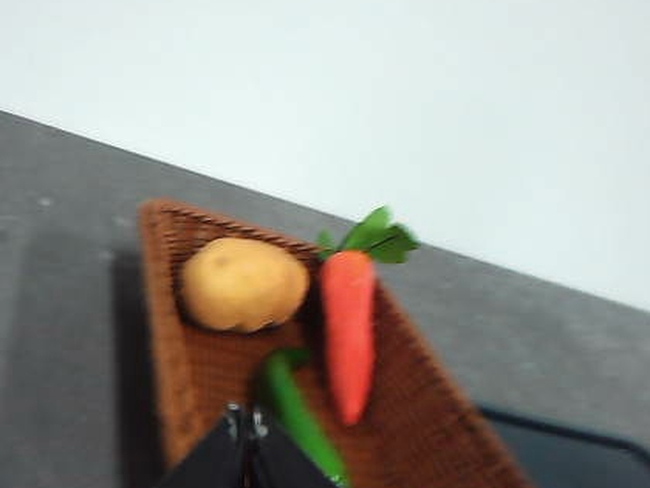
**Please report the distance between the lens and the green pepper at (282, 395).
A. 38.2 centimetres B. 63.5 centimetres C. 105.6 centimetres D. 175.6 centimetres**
A

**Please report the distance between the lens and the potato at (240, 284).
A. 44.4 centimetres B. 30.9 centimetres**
A

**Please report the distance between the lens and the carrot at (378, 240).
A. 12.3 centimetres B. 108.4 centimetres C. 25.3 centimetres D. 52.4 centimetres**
D

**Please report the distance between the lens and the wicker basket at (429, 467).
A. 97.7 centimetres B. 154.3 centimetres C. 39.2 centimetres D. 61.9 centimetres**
C

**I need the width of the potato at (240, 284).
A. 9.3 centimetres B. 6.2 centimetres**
B

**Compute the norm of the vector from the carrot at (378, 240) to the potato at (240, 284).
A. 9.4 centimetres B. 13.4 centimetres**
B

